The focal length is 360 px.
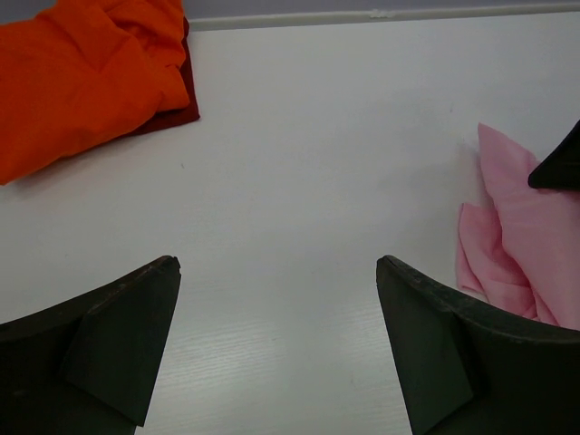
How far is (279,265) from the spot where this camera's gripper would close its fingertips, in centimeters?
22.7

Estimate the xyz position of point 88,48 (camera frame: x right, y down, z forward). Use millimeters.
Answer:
(-244, -208, 419)

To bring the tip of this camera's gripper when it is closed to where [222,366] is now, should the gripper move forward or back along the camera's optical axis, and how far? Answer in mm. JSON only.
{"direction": "forward", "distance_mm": 179}

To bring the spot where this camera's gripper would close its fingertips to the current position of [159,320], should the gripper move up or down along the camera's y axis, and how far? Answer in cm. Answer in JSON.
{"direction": "down", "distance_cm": 1.9}

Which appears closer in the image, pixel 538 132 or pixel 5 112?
pixel 5 112

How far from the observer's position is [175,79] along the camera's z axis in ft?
1.411

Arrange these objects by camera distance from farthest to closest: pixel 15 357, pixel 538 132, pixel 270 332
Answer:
1. pixel 538 132
2. pixel 270 332
3. pixel 15 357

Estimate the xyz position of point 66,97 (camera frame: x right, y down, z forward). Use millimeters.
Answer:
(-250, -138, 388)

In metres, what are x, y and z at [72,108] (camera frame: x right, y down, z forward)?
(-0.241, -0.125, 0.383)

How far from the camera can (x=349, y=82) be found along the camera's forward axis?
19.59 inches

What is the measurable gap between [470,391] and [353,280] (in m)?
0.302

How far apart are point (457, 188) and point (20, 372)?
0.447 meters

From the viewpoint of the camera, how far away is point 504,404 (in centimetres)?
6.4

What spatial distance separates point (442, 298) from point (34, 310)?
0.387 metres

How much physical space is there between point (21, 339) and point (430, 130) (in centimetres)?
48.6

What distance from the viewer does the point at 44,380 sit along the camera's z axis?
0.228 ft

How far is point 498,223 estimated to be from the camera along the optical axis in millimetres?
396

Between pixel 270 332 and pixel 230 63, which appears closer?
pixel 270 332

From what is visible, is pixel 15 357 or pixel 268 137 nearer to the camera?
pixel 15 357

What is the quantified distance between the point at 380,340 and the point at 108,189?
1.112ft

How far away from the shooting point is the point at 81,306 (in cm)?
9.0

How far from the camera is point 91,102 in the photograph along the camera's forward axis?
1.289 feet

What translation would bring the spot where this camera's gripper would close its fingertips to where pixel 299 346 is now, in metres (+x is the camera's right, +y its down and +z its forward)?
(0.012, 0.103, 0.191)

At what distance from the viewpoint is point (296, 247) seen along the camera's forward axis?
38.5 cm

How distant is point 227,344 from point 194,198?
0.550 ft

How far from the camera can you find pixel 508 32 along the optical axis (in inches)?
22.30

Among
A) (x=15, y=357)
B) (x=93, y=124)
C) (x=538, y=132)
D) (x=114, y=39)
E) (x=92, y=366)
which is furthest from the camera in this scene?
(x=538, y=132)
